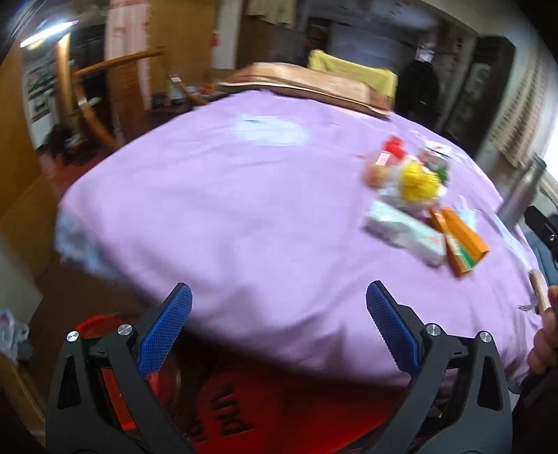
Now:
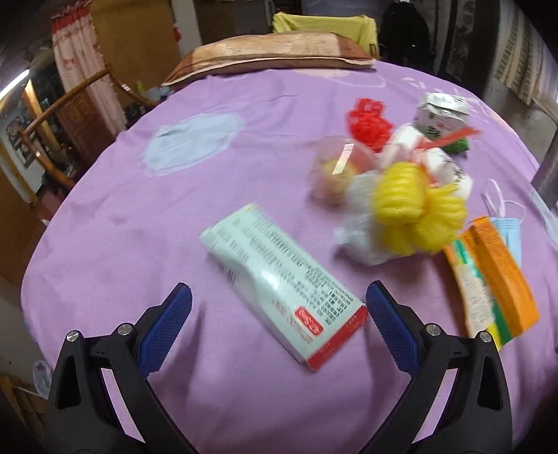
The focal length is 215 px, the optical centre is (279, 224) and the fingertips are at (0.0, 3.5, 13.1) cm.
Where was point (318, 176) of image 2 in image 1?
[367, 168]
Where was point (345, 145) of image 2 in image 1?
[381, 153]
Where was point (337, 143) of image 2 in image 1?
[380, 154]
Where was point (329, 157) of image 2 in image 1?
[375, 160]
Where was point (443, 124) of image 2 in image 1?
[433, 160]
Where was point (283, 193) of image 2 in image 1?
[346, 174]
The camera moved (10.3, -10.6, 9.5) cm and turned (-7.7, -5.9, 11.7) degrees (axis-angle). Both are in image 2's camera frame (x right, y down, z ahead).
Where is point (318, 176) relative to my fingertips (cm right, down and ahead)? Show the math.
Same point in image 1: (367, 168)
Lens distortion: too large to triangulate
Depth ≈ 16.0 cm
Right of the camera ≈ 3.0 cm
Down from the camera ≈ -3.7 cm
Offset = (right, down, depth) − fingertips = (3.0, -3.7, 16.0) − (0.0, 3.5, 13.1) = (3.0, -7.2, 2.9) cm
Would the fingertips close on that exact spot? no
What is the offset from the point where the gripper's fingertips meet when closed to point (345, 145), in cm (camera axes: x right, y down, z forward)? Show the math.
Same point in image 1: (381, 153)
Lens distortion: too large to triangulate
Depth ≈ 14.6 cm
Right of the camera ≈ 4.9 cm
Down from the camera ≈ -5.8 cm
Offset = (right, down, depth) − fingertips = (4.9, -5.8, 14.6) − (0.0, 3.5, 13.1) = (4.9, -9.3, 1.5) cm
Would the fingertips close on that exact spot? no
